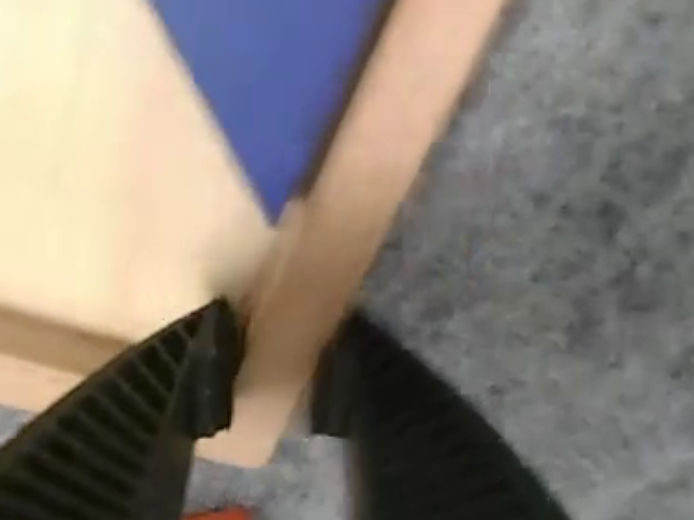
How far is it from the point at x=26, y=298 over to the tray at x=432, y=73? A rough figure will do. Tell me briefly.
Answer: It comes to 7 centimeters.
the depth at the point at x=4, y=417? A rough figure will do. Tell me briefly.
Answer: 13 centimeters.
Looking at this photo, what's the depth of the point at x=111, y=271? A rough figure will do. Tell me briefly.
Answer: Depth: 13 centimeters.
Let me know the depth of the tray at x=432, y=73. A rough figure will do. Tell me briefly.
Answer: 10 centimeters from the camera.
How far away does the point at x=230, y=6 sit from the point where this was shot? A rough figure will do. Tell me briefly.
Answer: I'd say 10 centimeters.
